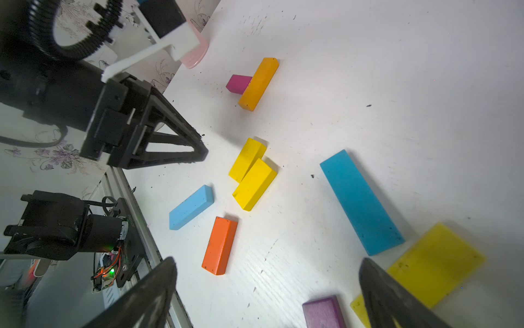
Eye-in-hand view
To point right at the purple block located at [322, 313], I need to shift 49 mm right and 84 mm down.
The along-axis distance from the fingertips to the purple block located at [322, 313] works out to 22 mm.
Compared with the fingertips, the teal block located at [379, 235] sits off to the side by 94 mm right.
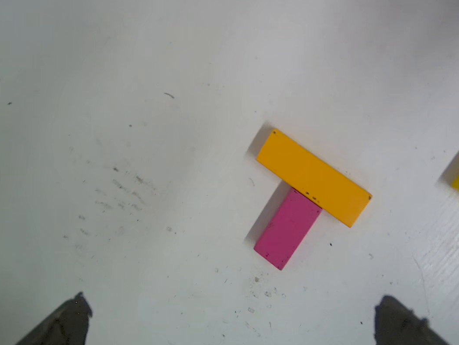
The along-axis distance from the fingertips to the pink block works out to 128 mm.
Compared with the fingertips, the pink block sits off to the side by 54 mm right.
